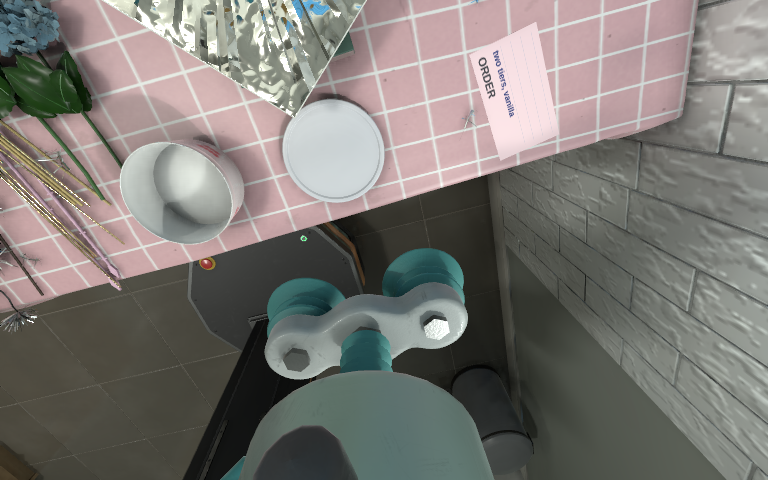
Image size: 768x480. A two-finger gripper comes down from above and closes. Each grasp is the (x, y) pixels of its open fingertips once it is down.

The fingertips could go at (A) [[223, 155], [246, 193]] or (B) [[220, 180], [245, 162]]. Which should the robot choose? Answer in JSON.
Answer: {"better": "B", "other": "too_narrow"}

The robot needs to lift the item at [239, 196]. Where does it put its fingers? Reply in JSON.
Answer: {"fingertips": [[215, 170], [241, 159]]}

